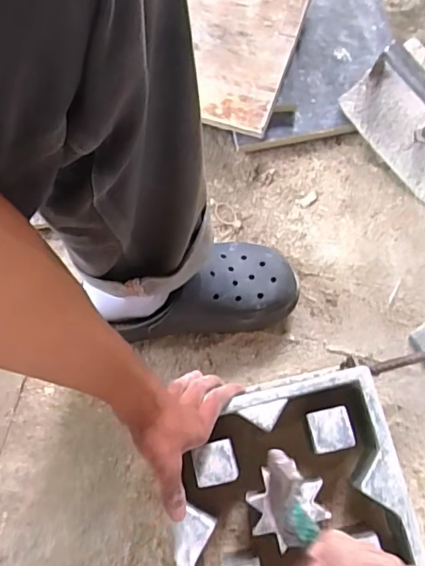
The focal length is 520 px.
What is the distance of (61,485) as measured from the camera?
2.026 ft

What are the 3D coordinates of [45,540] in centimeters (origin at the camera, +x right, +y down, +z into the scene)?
(-19.8, 30.7, 60.5)

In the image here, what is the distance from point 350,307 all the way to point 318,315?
0.042 metres

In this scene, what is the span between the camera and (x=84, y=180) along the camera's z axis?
336mm

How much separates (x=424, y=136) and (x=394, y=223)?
129 millimetres

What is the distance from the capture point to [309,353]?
2.141 feet

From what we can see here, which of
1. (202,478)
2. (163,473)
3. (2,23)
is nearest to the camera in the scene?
(2,23)

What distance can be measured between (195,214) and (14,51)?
0.244m

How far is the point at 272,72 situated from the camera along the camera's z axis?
69.8 cm

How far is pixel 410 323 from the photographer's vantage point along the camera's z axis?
0.653 meters

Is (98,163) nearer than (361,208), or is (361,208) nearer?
(98,163)

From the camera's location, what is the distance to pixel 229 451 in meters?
0.504

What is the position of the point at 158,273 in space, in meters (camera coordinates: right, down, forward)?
(-0.052, -0.009, 0.496)

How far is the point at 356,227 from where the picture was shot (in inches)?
27.45

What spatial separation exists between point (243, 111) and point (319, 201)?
158 mm

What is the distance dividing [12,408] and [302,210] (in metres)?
0.455

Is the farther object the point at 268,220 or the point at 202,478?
the point at 268,220

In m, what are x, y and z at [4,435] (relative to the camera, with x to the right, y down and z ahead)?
(-0.257, 0.189, 0.633)

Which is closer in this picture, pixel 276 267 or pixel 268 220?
pixel 276 267

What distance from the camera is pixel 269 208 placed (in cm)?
71.5

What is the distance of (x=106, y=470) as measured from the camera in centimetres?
62.5

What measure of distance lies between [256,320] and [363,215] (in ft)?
0.723

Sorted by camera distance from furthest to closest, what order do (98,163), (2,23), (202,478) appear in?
(202,478) > (98,163) > (2,23)
